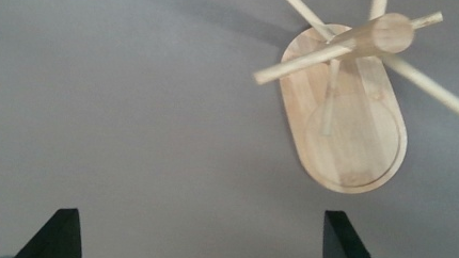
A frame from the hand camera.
| end effector lateral offset to the wooden mug tree seen at (348, 131) | Right 163 mm |
| the wooden mug tree seen at (348, 131) along-axis offset from the gripper tips | 359 mm |
